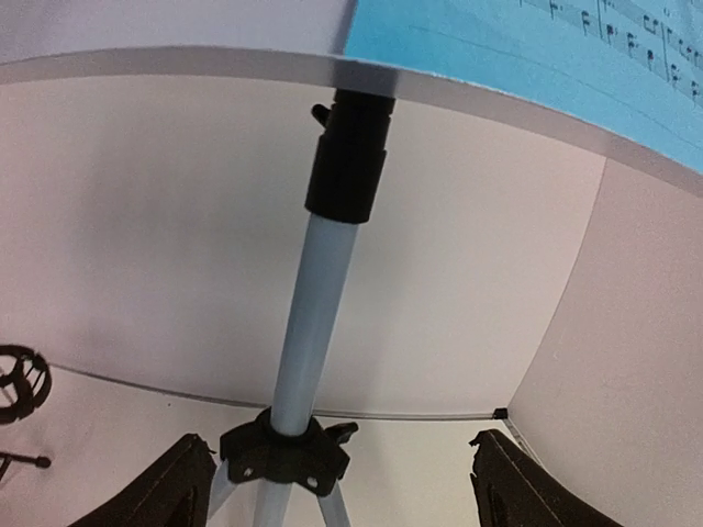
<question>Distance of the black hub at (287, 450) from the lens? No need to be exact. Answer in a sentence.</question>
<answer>The camera is 16 cm from the black hub at (287, 450).</answer>
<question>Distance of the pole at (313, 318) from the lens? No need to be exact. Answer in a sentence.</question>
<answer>The camera is 15 cm from the pole at (313, 318).</answer>
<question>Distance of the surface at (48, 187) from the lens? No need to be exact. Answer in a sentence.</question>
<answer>The camera is 42 cm from the surface at (48, 187).</answer>
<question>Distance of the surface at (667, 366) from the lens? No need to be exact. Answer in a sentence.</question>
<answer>The camera is 39 cm from the surface at (667, 366).</answer>
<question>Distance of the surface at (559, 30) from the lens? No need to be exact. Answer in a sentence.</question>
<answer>The camera is 6 cm from the surface at (559, 30).</answer>
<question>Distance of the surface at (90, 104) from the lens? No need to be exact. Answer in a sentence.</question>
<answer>The camera is 40 cm from the surface at (90, 104).</answer>
